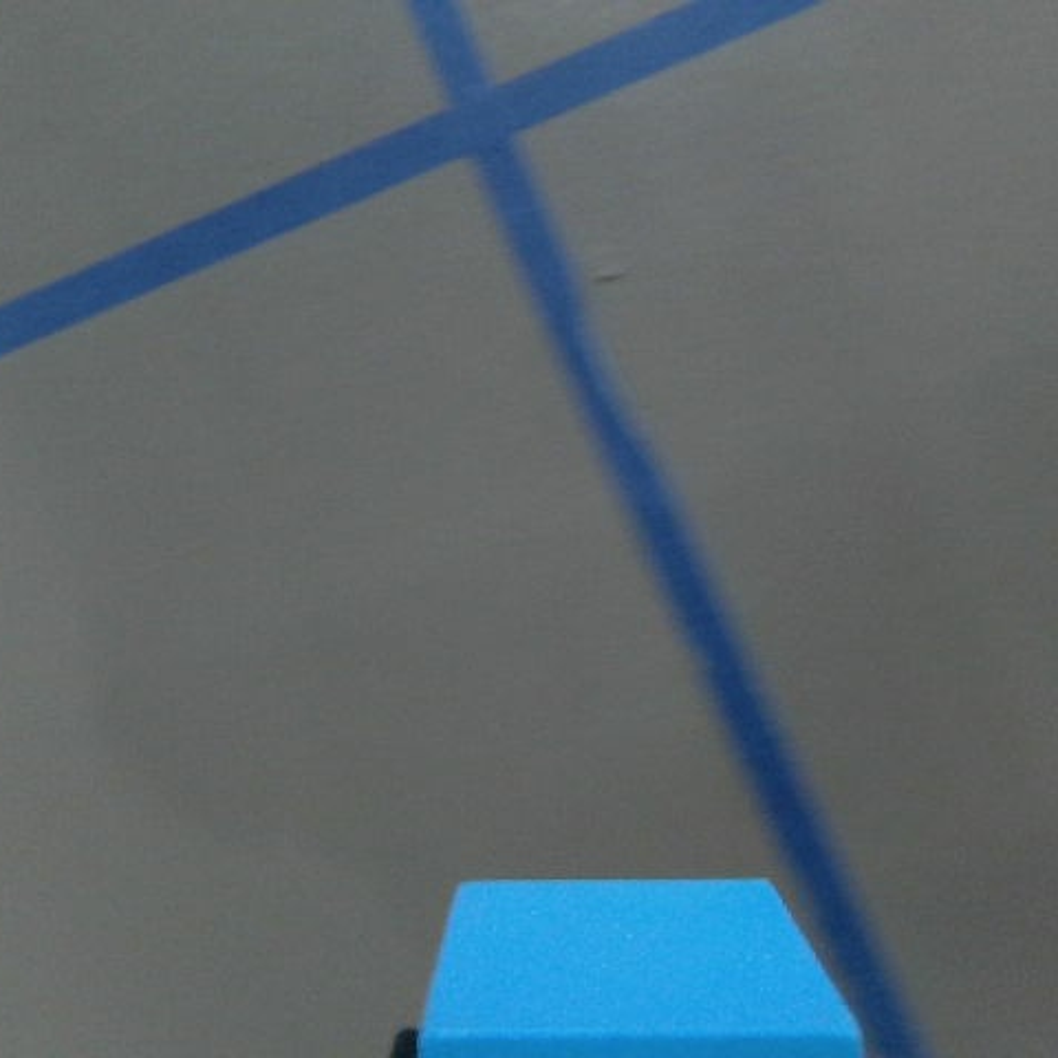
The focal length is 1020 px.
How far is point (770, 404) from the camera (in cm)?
20.0
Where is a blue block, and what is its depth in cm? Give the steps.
Position in the image: (554, 968)
Endpoints: (437, 968), (821, 968)
Span in pixels = 821 − 437 = 384 px
Real span ≈ 4.9 cm
Depth = focal length × real span / span in pixels = 1020 × 4.9 / 384 = 13.0 cm
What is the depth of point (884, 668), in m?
0.20
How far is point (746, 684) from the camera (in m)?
0.20
